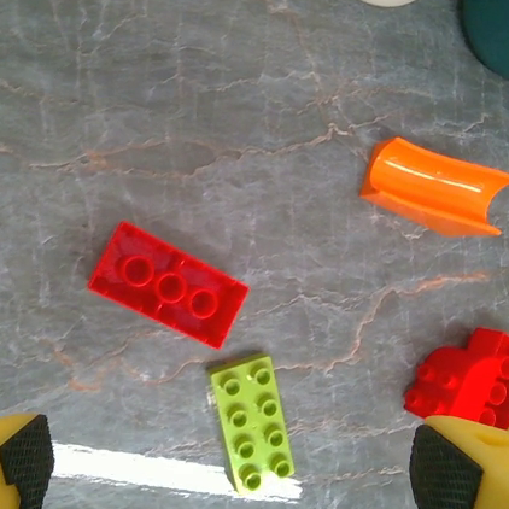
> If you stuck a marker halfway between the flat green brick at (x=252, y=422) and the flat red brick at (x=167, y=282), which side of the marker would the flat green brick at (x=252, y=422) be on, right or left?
right
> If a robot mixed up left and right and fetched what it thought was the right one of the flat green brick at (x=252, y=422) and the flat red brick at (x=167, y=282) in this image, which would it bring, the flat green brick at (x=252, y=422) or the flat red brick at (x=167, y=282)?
the flat red brick
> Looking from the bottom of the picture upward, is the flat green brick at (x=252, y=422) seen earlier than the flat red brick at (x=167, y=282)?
yes
